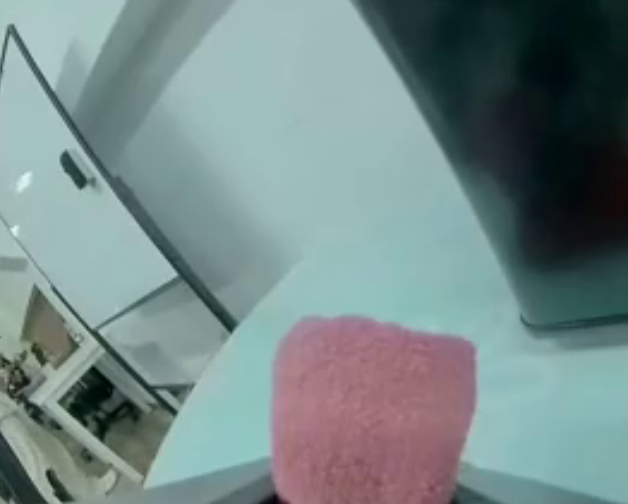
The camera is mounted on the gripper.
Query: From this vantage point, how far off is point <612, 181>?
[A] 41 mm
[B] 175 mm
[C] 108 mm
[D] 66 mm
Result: C
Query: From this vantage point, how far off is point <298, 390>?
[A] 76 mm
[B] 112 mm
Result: A
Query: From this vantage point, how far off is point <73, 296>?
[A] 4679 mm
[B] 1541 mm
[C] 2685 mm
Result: B
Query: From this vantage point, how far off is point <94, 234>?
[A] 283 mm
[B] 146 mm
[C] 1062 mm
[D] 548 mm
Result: C
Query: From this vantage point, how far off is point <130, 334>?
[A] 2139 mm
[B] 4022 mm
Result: A
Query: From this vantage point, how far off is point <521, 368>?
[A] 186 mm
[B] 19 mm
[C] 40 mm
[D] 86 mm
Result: A
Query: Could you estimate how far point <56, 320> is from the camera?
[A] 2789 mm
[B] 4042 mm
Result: A
